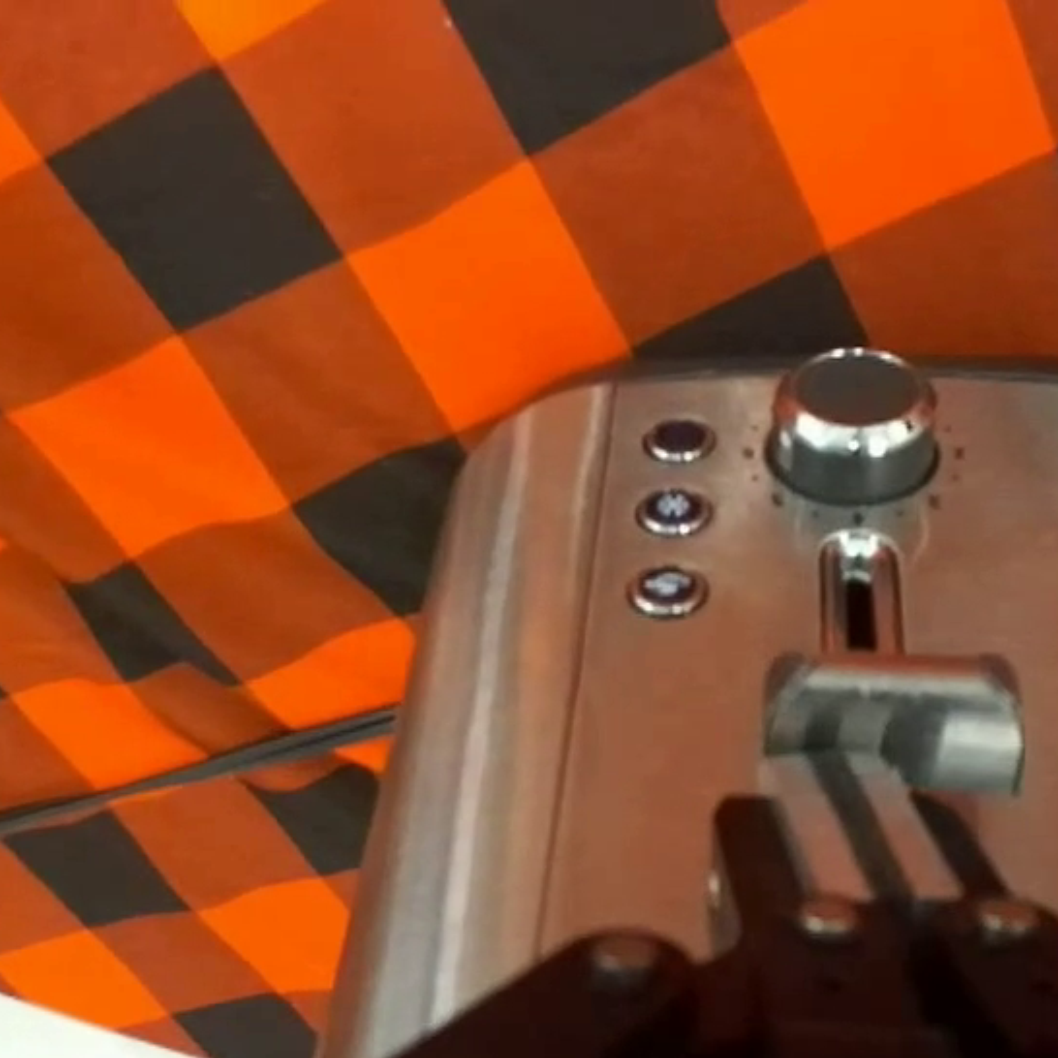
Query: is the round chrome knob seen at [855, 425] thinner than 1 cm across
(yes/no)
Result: no
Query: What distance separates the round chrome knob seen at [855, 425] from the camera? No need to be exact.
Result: 0.22 m
